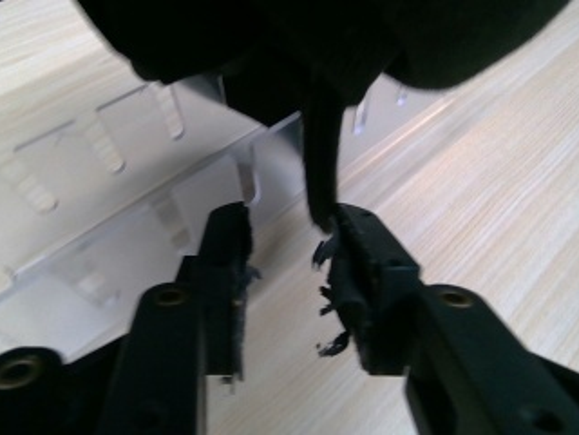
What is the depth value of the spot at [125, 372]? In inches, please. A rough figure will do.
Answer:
About 2 inches.
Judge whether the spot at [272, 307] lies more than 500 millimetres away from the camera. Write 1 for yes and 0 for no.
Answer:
0
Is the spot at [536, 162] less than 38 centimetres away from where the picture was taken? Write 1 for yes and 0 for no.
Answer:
1
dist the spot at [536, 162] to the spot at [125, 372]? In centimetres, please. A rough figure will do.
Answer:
About 27 centimetres.
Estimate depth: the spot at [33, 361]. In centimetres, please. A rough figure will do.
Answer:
About 6 centimetres.
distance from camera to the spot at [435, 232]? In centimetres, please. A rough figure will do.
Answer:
About 22 centimetres.
